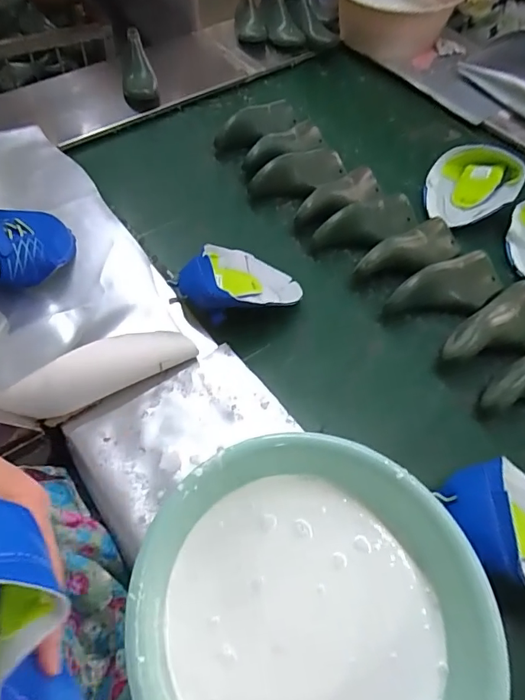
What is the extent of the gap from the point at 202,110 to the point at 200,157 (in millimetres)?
162

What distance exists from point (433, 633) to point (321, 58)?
121.3 centimetres

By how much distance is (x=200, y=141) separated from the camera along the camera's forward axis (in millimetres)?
941

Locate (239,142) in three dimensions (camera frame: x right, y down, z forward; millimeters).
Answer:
(-49, -422, 938)

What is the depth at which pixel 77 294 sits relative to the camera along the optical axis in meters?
0.69

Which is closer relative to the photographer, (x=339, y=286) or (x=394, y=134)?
(x=339, y=286)

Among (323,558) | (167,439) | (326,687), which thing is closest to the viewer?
(326,687)

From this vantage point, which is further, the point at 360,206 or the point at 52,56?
the point at 52,56

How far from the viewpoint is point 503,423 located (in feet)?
2.23

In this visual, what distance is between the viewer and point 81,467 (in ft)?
1.88

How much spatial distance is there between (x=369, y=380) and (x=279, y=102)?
66.1 cm

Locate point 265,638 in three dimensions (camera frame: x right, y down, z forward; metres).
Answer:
(0.001, 0.264, 0.454)

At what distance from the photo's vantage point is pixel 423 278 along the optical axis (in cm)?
71.4

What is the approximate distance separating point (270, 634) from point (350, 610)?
0.258ft

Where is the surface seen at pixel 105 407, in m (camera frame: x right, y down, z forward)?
(-0.206, 0.075, 0.609)

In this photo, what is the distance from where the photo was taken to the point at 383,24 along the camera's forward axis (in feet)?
3.82

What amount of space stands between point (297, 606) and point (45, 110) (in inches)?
41.36

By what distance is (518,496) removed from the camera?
619 millimetres

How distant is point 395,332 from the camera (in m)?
0.74

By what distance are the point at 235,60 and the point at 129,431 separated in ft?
3.03

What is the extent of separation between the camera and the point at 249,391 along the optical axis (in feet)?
2.09

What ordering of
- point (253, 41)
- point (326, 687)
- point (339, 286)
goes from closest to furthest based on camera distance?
1. point (326, 687)
2. point (339, 286)
3. point (253, 41)

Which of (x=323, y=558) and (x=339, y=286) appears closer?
(x=323, y=558)
